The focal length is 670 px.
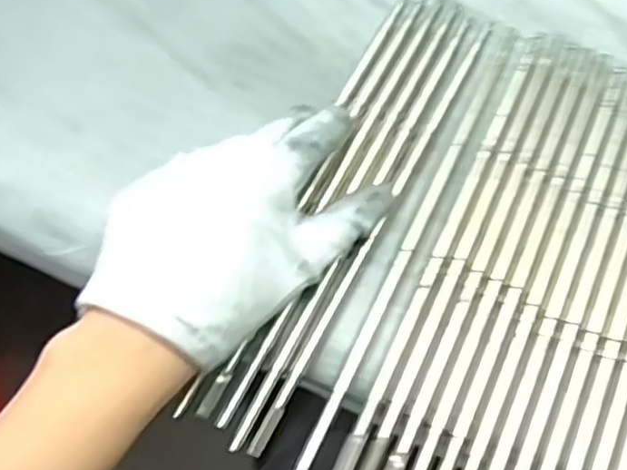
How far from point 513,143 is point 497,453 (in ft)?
0.515

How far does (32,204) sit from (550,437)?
276 millimetres

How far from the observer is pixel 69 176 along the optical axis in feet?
1.208

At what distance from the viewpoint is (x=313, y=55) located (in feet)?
1.283

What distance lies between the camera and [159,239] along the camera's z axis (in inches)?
11.30

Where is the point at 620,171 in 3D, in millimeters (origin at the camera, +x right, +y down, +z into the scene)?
(157, -32, 326)

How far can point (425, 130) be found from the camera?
1.153ft

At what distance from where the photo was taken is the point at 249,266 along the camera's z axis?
0.281 metres

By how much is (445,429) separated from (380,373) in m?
0.038

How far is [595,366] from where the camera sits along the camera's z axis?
0.285 meters

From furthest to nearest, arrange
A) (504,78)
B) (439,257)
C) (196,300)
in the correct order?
(504,78), (439,257), (196,300)

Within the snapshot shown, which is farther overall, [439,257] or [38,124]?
[38,124]

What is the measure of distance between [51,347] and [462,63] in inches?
9.76

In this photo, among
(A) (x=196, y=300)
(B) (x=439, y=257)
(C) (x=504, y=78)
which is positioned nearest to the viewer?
(A) (x=196, y=300)

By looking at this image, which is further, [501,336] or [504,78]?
[504,78]

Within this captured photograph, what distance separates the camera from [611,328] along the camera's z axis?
0.956 ft

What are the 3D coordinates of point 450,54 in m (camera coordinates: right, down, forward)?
(0.078, -0.101, 0.372)

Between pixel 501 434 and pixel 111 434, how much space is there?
0.157 meters

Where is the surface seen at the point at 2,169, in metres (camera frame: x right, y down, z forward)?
(-0.156, -0.033, 0.370)

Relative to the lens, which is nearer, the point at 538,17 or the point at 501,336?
the point at 501,336

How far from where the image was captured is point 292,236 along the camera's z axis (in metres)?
0.294

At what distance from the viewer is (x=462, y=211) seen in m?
0.327

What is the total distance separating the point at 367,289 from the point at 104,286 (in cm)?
11.3
